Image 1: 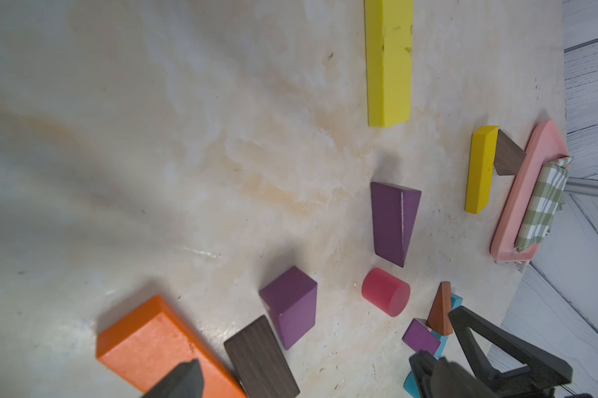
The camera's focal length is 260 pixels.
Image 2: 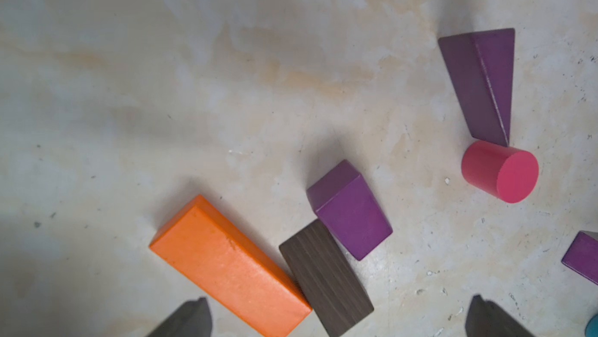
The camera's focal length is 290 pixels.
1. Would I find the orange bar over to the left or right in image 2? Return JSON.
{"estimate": "left"}
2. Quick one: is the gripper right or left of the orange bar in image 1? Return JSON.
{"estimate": "right"}
